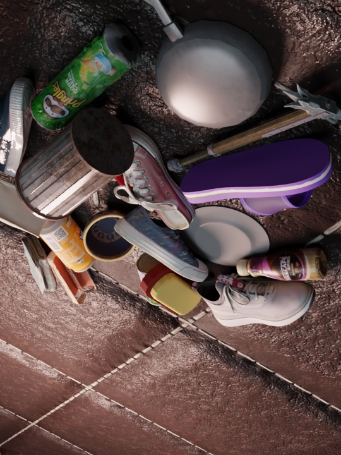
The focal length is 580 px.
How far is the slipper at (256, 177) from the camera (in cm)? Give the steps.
Opposite edges: (183, 194), (332, 155)
Actual size across the view ≈ 24.9 cm
Apparent size = √((332 − 183)² + (194 − 155)²) = 154 px
Distance from the camera = focal length × actual size ÷ apparent size = 580 × 24.9 ÷ 154 = 93.8 cm
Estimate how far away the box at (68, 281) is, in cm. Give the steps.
Opposite edges: (50, 251), (82, 303)
Actual size across the view ≈ 14.8 cm
Apparent size = √((82 − 50)² + (303 − 251)²) = 61 px
Distance from the camera = focal length × actual size ÷ apparent size = 580 × 14.8 ÷ 61 = 140.7 cm
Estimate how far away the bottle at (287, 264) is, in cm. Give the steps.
Opposite edges: (236, 270), (327, 262)
Actual size across the view ≈ 17.5 cm
Apparent size = √((327 − 236)² + (270 − 262)²) = 91 px
Distance from the camera = focal length × actual size ÷ apparent size = 580 × 17.5 ÷ 91 = 111.5 cm
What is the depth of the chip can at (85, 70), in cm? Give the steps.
Opposite edges: (39, 125), (132, 33)
Actual size across the view ≈ 21.0 cm
Apparent size = √((132 − 39)² + (125 − 33)²) = 131 px
Distance from the camera = focal length × actual size ÷ apparent size = 580 × 21.0 ÷ 131 = 93.0 cm
